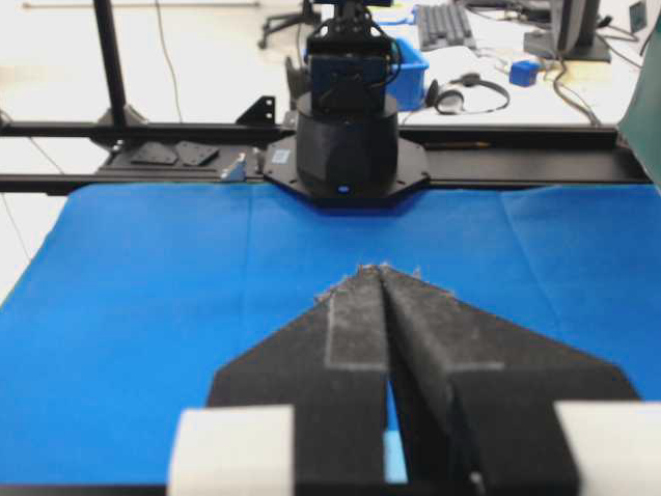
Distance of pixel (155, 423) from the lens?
approx. 484 mm
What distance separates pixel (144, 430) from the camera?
approx. 479 mm
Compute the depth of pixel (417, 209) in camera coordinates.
approx. 741 mm
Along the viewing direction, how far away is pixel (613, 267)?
approx. 646 mm
